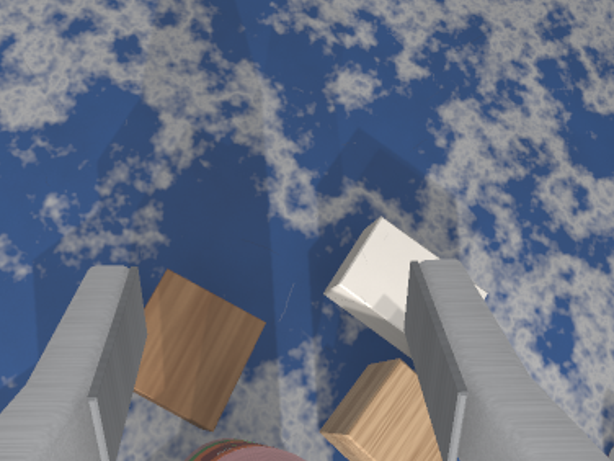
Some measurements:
Q1. From the camera's viewpoint, is the box at <379, 280> closer in than the cube at <193, 350>? Reply YES or NO.
A1. NO

Q2. Please compute the straight-line distance between the box at <379, 280> and the cube at <193, 350>. Give it in cm. Roughly is fine. Say it as you would aloud.
A2. Nine centimetres

Q3. Is the point at <588, 175> out past 21 centimetres from the camera? Reply YES or NO.
A3. YES

Q4. What depth does the camera see the point at <250, 111> at? Give it in cm. Roughly is fine. Say it as you would aloud.
A4. Thirty-two centimetres

Q5. Quick one: depth of the point at <397, 43>? Give it in cm. Roughly is fine. Say it as you would aloud.
A5. Thirty-six centimetres

